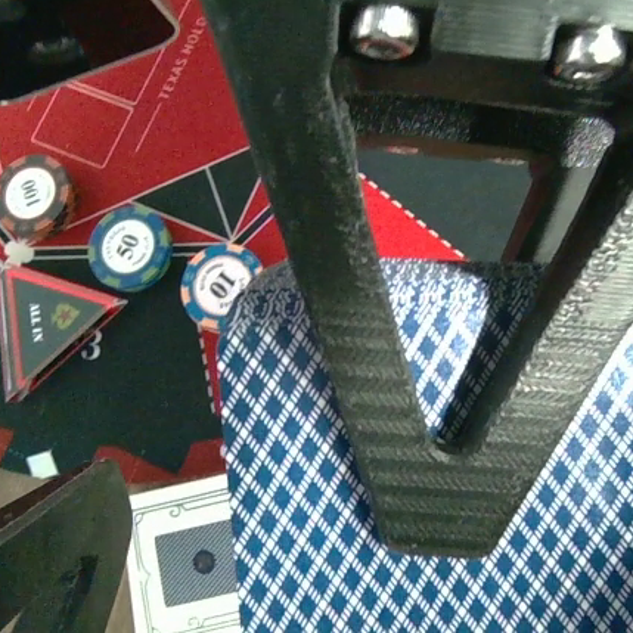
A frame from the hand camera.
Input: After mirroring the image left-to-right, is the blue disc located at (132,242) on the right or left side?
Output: Right.
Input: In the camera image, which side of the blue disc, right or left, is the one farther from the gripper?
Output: Left.
